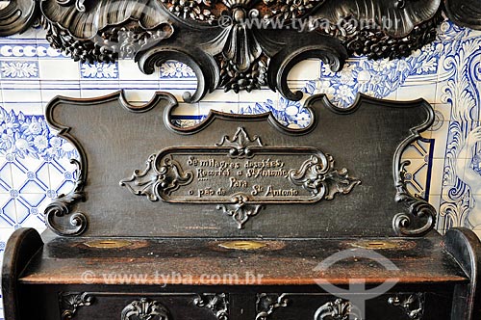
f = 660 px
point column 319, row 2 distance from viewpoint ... 2.2 m.
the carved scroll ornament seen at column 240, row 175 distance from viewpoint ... 2.3 m.
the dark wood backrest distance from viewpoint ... 2.3 m.
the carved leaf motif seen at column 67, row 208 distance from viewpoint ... 2.3 m.
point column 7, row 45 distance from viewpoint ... 2.3 m.
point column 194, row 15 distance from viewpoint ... 2.2 m.
